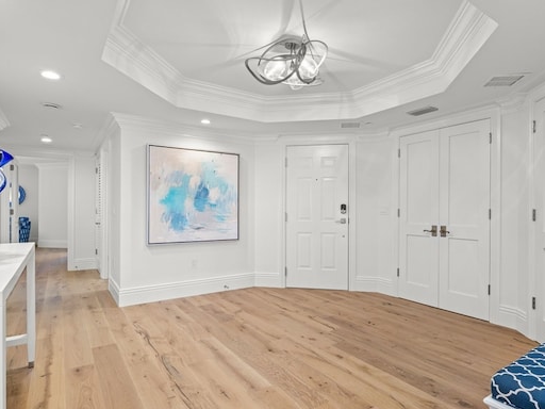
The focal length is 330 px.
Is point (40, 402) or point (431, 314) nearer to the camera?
point (40, 402)

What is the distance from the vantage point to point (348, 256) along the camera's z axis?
15.6 feet

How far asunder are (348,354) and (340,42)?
2531 millimetres

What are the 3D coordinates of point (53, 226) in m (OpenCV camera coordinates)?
(-6.23, 0.63, 9.78)

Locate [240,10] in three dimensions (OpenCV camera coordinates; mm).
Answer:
(-217, -1324, 2305)

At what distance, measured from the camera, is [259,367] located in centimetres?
244

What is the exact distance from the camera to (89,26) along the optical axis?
209 centimetres

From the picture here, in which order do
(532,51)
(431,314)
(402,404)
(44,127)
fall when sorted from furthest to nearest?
1. (44,127)
2. (431,314)
3. (532,51)
4. (402,404)

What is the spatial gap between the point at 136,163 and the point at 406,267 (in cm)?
366

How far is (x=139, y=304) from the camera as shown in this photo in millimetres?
4037

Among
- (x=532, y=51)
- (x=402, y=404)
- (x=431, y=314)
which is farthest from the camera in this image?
(x=431, y=314)

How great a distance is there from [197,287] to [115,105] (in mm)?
2408

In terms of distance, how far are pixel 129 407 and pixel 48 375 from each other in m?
0.83

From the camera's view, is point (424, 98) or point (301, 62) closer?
point (301, 62)

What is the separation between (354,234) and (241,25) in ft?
10.4

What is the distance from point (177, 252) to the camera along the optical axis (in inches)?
172

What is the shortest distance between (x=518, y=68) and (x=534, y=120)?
0.67 meters

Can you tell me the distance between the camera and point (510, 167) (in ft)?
10.8

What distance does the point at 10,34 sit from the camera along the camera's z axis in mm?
2205

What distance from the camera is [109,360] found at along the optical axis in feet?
8.50

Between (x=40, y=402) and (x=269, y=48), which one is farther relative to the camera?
(x=269, y=48)

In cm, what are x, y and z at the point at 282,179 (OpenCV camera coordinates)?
(16, -37, 496)

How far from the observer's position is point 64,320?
11.6 ft
